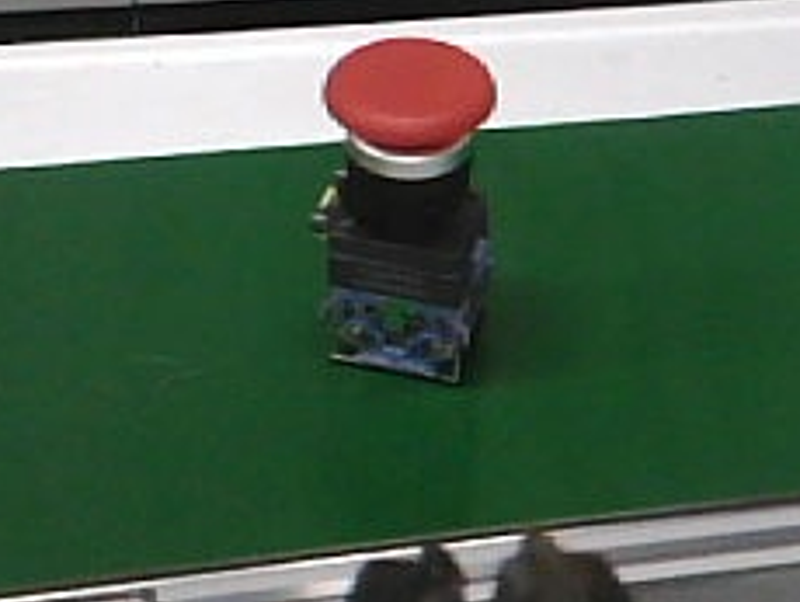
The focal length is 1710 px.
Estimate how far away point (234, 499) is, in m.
0.380
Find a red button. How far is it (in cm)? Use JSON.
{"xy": [405, 92], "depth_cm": 38.3}
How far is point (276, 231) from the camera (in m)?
0.454
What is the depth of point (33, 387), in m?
0.405
